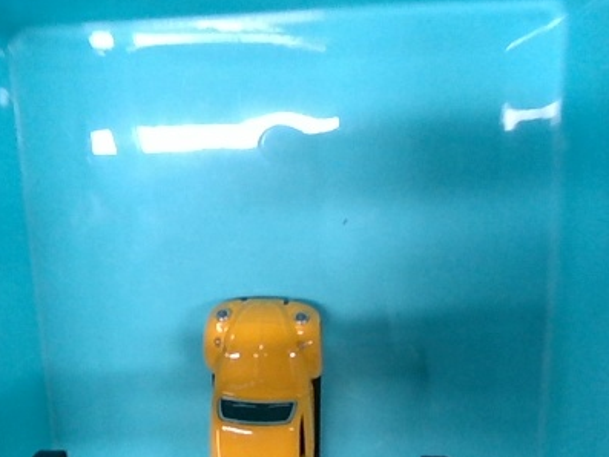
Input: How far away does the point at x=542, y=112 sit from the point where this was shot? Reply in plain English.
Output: That's 229 millimetres.
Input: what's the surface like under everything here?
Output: a shiny teal plastic bin
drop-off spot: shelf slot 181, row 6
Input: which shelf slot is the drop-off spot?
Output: slot 181
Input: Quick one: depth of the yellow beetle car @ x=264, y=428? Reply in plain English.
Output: 216 millimetres.
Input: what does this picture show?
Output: a yellow-orange toy car sits in a glossy teal bin, with bright light reflecting off the plastic.
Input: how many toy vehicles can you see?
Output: just one
